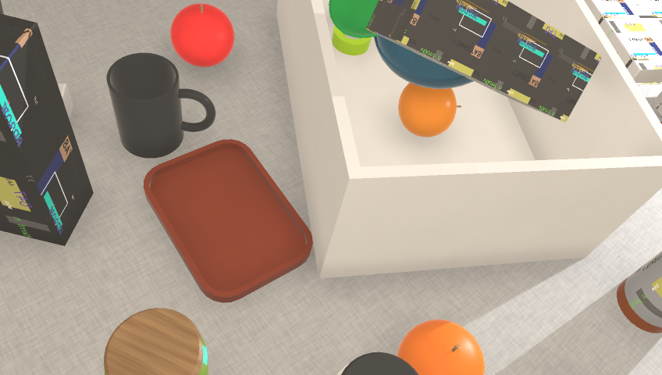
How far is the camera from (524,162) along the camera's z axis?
0.46m

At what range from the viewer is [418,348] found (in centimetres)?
47.3

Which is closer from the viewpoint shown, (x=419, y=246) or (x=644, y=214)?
(x=419, y=246)

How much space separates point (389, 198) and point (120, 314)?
0.868 feet

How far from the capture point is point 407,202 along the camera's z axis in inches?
18.38

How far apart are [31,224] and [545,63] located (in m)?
0.49

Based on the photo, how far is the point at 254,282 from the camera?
0.54 m

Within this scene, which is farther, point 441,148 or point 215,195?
point 441,148

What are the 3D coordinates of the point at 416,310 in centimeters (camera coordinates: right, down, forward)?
(8.4, 12.1, 55.8)

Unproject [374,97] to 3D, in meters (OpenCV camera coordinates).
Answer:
(0.054, -0.113, 0.714)

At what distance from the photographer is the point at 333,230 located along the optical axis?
1.595 feet

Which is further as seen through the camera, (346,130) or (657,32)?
(657,32)

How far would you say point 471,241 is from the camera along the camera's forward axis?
21.55 inches

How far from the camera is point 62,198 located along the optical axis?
0.51m

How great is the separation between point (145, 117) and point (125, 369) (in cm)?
28.4

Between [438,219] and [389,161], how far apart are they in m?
0.17

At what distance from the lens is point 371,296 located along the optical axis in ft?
1.83
